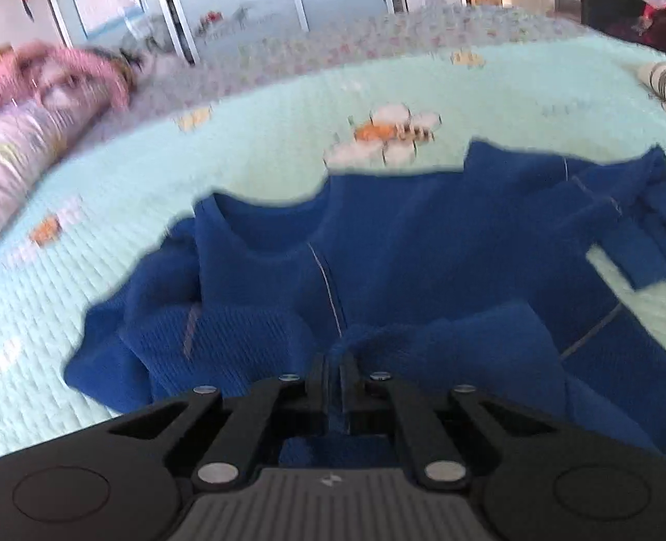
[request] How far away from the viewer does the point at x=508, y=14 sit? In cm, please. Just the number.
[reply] 102.0
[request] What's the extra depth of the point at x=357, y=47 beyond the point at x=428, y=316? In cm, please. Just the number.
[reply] 66.2
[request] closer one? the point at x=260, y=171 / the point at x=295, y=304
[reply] point at x=295, y=304
